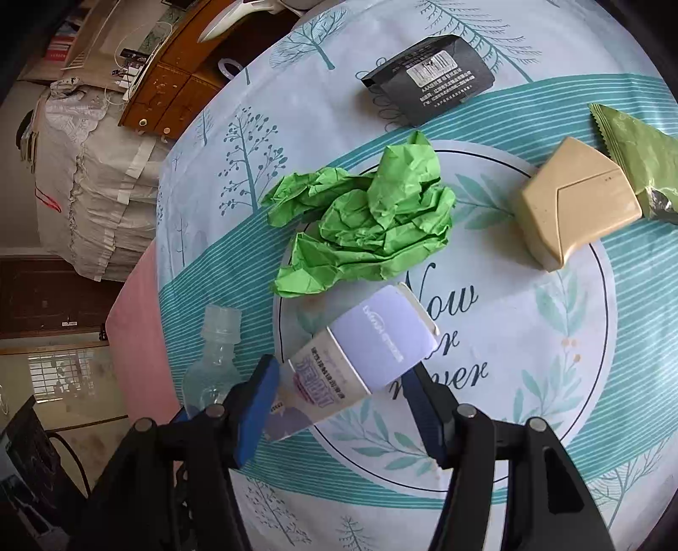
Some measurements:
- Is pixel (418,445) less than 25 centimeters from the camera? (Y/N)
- Y.
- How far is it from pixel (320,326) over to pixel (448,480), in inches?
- 4.8 inches.
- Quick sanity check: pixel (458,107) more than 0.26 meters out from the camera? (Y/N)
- N.
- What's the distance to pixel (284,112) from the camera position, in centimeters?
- 16.8 centimeters.
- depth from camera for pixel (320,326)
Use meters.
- 0.152 meters.
